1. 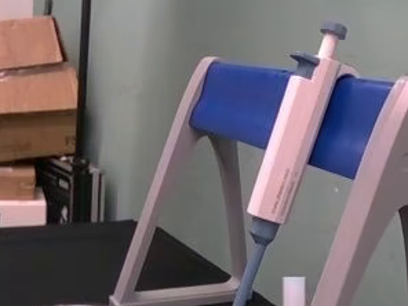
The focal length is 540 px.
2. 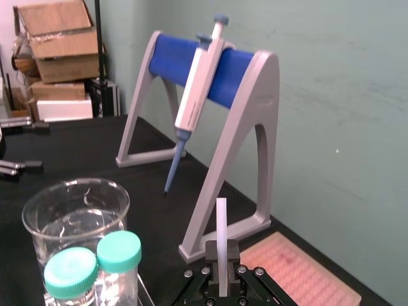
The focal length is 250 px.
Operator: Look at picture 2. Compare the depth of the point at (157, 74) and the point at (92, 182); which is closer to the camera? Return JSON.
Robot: {"answer": "point at (92, 182)"}
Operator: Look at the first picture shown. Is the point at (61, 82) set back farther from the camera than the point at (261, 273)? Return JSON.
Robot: {"answer": true}
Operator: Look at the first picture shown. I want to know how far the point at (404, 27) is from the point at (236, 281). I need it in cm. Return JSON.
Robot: {"answer_cm": 46.0}
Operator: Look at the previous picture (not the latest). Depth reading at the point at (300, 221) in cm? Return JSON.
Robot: {"answer_cm": 98.8}
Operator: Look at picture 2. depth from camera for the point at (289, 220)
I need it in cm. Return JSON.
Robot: {"answer_cm": 78.0}
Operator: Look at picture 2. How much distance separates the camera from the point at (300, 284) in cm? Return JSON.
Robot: {"answer_cm": 27.1}
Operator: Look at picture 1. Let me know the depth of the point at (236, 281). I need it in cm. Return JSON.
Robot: {"answer_cm": 64.6}
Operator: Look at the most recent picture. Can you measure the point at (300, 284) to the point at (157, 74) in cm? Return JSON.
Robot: {"answer_cm": 39.1}
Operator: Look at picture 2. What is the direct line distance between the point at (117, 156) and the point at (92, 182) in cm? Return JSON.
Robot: {"answer_cm": 30.7}
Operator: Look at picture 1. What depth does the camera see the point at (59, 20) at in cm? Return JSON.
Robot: {"answer_cm": 229.3}
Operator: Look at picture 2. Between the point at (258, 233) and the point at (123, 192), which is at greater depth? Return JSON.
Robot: {"answer": "point at (258, 233)"}
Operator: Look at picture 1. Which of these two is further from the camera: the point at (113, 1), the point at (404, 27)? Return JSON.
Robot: {"answer": "point at (113, 1)"}
